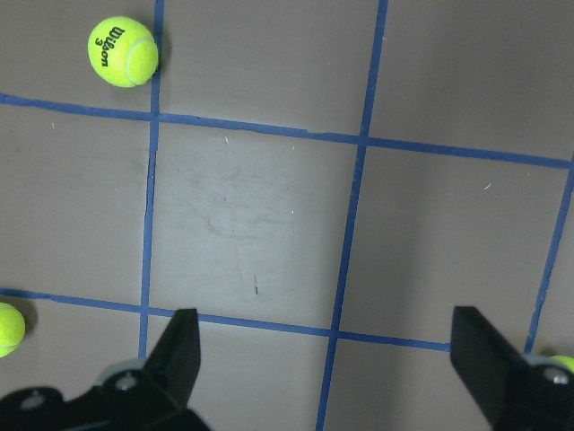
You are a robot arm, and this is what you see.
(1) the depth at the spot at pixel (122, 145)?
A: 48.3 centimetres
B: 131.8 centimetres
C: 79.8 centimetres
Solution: A
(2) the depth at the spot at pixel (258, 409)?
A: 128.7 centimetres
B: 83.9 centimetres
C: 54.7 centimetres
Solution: C
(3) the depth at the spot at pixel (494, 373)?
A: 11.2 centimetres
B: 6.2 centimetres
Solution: A
